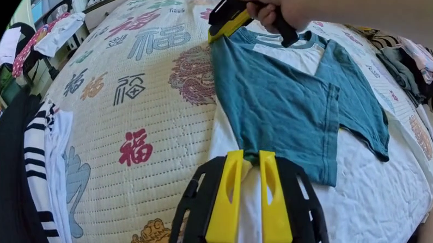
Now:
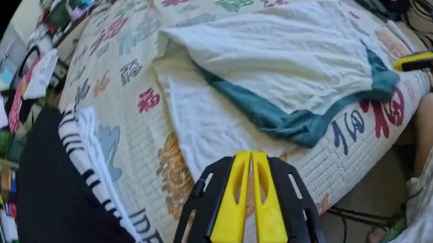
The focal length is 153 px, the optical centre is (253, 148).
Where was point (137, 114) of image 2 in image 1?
[115, 162]
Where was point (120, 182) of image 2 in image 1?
out of view
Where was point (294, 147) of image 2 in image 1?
out of view
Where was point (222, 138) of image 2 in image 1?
out of view
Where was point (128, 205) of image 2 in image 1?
out of view
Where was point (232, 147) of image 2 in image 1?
out of view
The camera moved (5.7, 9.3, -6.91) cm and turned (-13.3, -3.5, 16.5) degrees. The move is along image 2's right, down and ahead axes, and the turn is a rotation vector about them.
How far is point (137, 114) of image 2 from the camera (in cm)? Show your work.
Same point in image 1: (115, 162)
Lens distortion: too large to triangulate
Estimated depth ~ 23.1 cm
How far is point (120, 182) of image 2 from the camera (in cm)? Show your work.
Same point in image 1: out of view, so can't triangulate
Estimated depth ~ 20.2 cm
